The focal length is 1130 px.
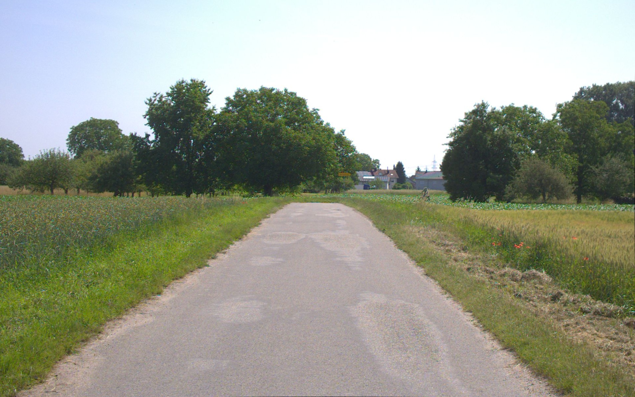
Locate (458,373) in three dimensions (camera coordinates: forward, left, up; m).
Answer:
(9.12, -1.16, -1.43)

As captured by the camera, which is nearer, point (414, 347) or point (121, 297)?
point (414, 347)

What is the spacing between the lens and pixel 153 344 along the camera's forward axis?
10.6m

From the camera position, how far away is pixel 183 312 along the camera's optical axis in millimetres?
12988

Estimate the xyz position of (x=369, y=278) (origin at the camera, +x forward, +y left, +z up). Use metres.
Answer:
(17.43, -0.84, -1.28)

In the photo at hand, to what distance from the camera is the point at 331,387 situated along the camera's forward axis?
8.31m

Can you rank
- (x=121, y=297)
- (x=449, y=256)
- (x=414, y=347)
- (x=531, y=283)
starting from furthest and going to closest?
1. (x=449, y=256)
2. (x=531, y=283)
3. (x=121, y=297)
4. (x=414, y=347)

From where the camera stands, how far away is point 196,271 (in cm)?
1776

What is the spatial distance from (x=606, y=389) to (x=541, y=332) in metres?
2.80

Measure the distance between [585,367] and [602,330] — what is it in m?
2.70

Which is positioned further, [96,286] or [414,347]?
[96,286]

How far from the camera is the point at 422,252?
22179mm

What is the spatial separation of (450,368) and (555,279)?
6.92 m

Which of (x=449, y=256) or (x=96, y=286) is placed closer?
(x=96, y=286)

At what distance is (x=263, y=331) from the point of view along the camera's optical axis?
11.3 m

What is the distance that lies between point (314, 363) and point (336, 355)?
0.50 metres

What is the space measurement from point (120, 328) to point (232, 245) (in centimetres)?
1190

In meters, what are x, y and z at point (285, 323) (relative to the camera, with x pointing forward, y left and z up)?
(11.85, 0.32, -1.34)

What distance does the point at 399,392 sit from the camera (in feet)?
27.2

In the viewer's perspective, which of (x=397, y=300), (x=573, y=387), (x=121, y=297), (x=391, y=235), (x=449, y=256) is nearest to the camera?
(x=573, y=387)

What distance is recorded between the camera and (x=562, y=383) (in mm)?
8432

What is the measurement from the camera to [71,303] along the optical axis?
12552mm

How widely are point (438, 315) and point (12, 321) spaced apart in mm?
4755
